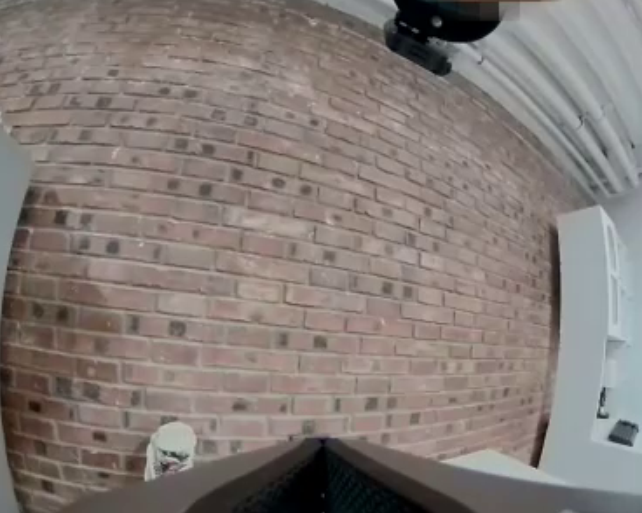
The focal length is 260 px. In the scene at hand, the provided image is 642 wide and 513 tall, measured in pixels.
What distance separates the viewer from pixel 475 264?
911 mm

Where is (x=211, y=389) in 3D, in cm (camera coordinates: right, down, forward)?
(-25.5, 29.9, 52.7)

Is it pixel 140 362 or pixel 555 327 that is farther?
pixel 555 327

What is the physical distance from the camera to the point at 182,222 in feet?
1.929

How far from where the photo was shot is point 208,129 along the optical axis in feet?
2.159

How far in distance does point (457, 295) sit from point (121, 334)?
98.9 centimetres

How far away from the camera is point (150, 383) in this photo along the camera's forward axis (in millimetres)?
483

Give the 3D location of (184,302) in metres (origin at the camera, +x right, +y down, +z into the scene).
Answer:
(-0.310, 0.095, 0.551)

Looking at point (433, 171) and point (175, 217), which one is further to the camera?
point (433, 171)

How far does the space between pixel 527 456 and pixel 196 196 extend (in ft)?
5.827

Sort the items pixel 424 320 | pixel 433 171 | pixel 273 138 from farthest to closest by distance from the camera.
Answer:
pixel 433 171, pixel 424 320, pixel 273 138

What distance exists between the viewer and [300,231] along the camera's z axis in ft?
2.256

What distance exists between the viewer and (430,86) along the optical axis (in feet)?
3.424

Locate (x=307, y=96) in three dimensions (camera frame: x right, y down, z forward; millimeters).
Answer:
(-38, -498, 791)

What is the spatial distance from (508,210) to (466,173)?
29.3 cm

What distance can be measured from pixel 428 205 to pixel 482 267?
32.9cm

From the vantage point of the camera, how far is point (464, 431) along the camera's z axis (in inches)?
29.91

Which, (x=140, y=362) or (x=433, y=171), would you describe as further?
(x=433, y=171)

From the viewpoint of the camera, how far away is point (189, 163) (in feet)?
2.042

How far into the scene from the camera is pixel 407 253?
0.799 meters

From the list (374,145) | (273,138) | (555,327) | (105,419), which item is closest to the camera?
(105,419)

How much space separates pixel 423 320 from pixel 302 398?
1.438ft

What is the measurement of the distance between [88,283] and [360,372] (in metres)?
0.715
